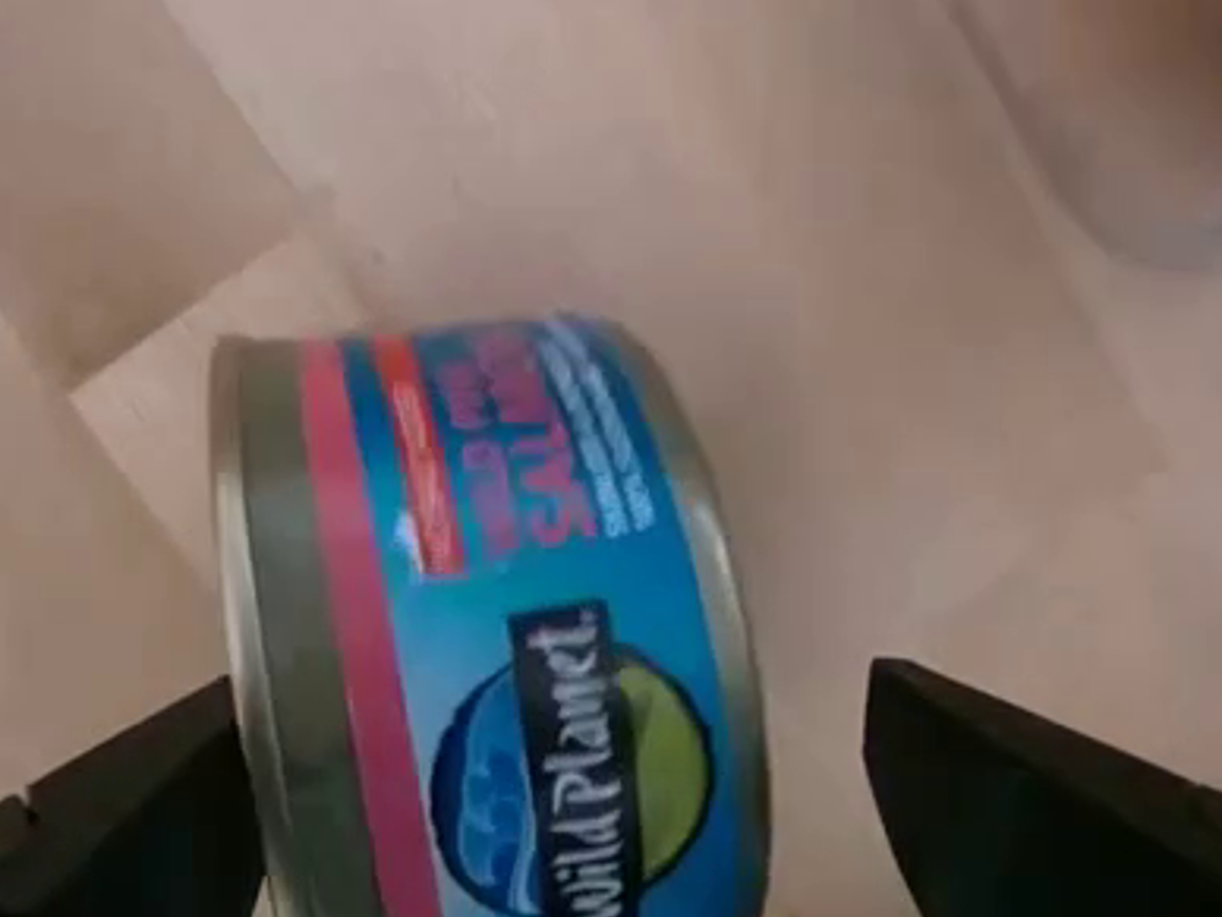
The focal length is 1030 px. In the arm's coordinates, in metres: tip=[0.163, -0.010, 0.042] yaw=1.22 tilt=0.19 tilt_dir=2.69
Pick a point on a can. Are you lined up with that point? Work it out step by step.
Can: at (486, 682)
Spot straight below the gripper: (588, 704)
Error right in the picture ≈ -0.010 m
Error up in the picture ≈ 0.011 m
Picture right, in the arm's axes = (cos(yaw), sin(yaw)) = (cos(1.22), sin(1.22)) = (0.344, 0.939)
Picture up, in the arm's axes = (-sin(yaw), cos(yaw)) = (-0.939, 0.344)
Move = error right × picture right + error up × picture up = -0.010 × (0.344, 0.939) + 0.011 × (-0.939, 0.344) = (-0.014, -0.006) m
Target = tip + move = (0.163, -0.010) + (-0.014, -0.006) = (0.149, -0.016) m
Distance to move = √((-0.014)² + (-0.006)²) = 0.015 m
Lined up (within 0.02 m)? 0.015 < 0.02, so yes
